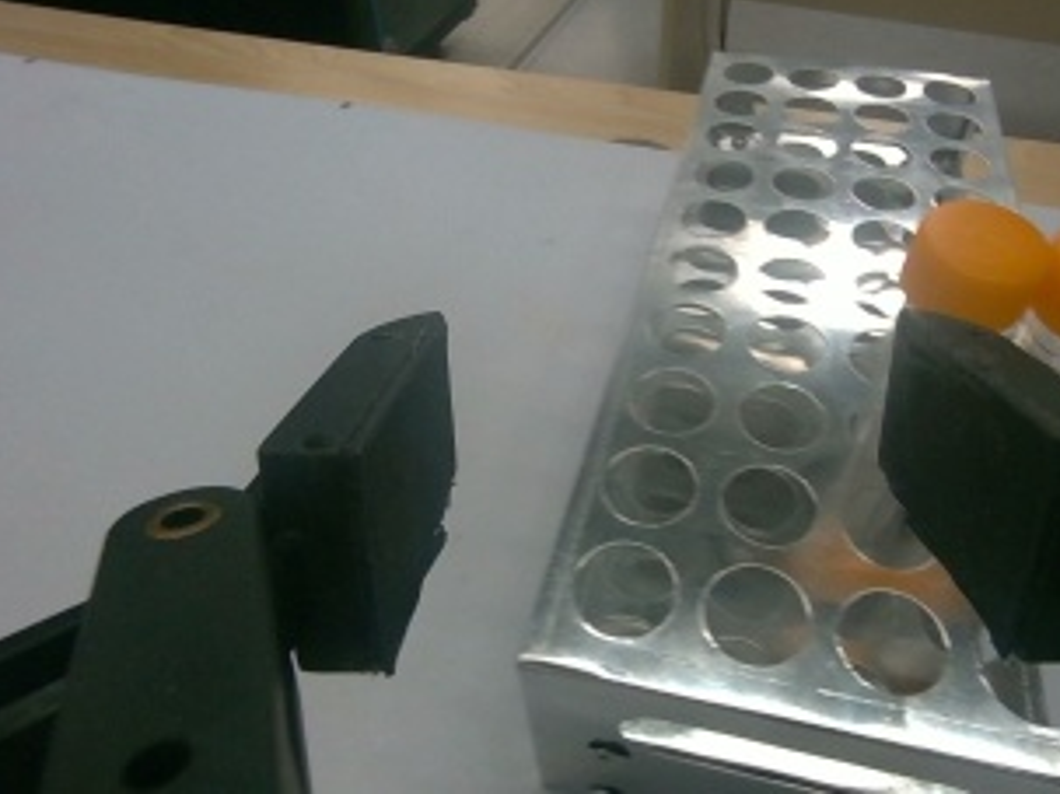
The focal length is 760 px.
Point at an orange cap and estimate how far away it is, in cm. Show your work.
Location: (977, 250)
Opposite edges: (913, 241), (1035, 282)
Apparent span = √((1035 − 913)² + (282 − 241)²) = 129 px
True span ≈ 1.9 cm
Depth = focal length × true span ÷ apparent span = 760 × 1.9 ÷ 129 = 11.2 cm
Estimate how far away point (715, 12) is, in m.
1.405
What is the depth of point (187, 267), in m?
0.310
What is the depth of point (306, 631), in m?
0.074
